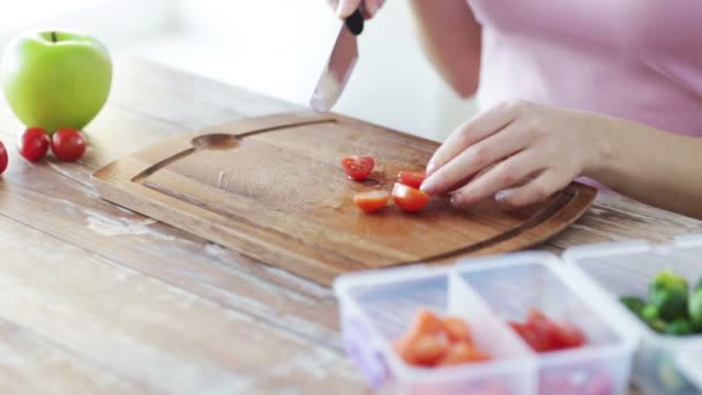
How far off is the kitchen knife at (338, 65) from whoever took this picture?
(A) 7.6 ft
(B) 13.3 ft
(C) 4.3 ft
C

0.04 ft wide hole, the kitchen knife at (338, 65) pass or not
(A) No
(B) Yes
A

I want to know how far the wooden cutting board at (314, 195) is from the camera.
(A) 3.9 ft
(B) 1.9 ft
A

